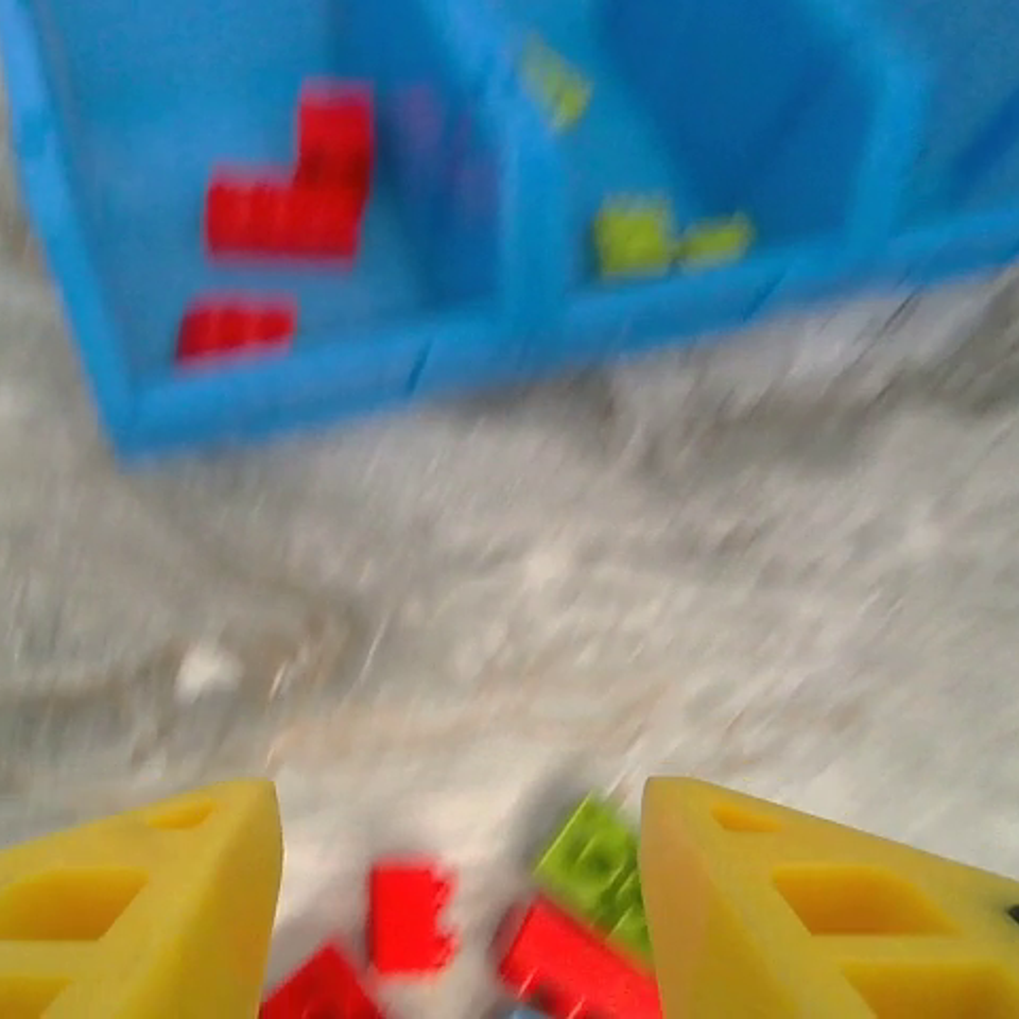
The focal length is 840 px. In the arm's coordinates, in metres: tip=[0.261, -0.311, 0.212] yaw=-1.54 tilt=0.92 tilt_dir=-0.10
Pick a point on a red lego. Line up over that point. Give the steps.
Red lego: pixel (410, 892)
Where the gripper would land: (363, 886)
Gap right in the image ≈ 0.014 m
Gap up in the image ≈ -0.001 m
Image right, in the arm's axes = (cos(yaw), sin(yaw)) = (cos(-1.54), sin(-1.54)) = (0.031, -1.000)
Image up, in the arm's axes = (-sin(yaw), cos(yaw)) = (1.000, 0.031)
Move = gap right · image right + gap up · image up = 0.014 · (0.031, -1.000) + (-0.001) · (1.000, 0.031) = (-0.001, -0.014) m
New position = tip + move = (0.261, -0.311) + (-0.001, -0.014) = (0.260, -0.325) m
Distance to move = √((-0.001)² + (-0.014)²) = 0.014 m
Lined up before the move (within 0.02 m)? 0.014 < 0.02, so yes
